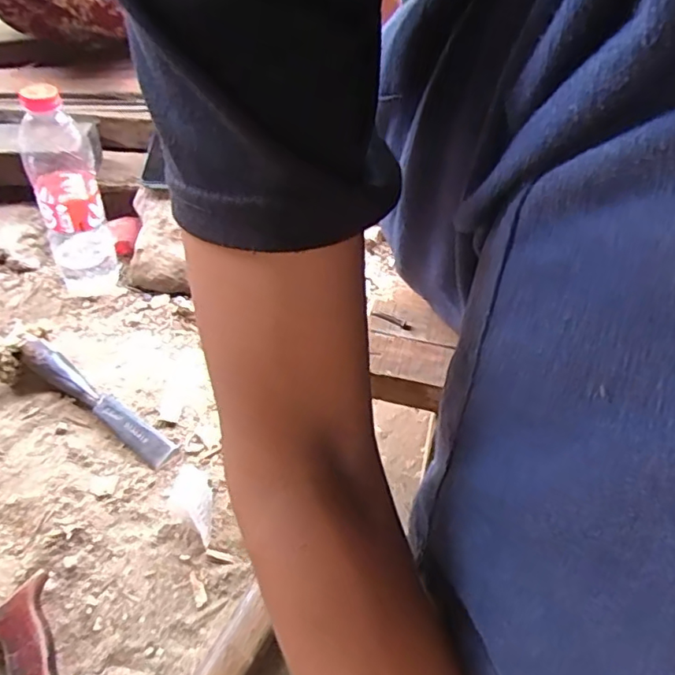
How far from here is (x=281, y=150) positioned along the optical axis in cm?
17.1

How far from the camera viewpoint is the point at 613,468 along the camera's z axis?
14.2 centimetres

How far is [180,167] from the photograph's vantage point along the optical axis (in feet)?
0.613

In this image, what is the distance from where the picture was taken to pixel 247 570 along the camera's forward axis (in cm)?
43.7

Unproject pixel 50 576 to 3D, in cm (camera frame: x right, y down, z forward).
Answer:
(-21.9, 18.2, 43.2)

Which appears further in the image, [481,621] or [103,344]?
[103,344]

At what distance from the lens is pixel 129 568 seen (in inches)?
17.23

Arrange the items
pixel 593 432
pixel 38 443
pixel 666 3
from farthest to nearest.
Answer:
pixel 38 443 → pixel 593 432 → pixel 666 3

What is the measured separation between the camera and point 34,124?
0.512m

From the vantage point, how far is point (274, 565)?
20.3cm

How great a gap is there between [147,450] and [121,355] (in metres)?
0.124

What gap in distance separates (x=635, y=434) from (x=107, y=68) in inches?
37.97

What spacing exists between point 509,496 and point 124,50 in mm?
995

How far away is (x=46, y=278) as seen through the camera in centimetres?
64.9

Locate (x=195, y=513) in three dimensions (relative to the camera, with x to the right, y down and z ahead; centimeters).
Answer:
(-11.1, 13.7, 44.6)

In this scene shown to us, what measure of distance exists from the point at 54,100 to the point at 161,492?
1.170 feet

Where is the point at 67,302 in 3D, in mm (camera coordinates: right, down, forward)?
(-301, -40, 624)

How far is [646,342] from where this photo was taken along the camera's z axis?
0.407 feet

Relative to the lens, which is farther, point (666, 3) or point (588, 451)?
point (588, 451)

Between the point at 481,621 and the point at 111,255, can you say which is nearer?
the point at 481,621

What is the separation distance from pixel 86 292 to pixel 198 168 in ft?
1.695

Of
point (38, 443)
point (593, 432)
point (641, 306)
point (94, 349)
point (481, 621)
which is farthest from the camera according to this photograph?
point (94, 349)

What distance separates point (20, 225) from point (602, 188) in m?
0.704
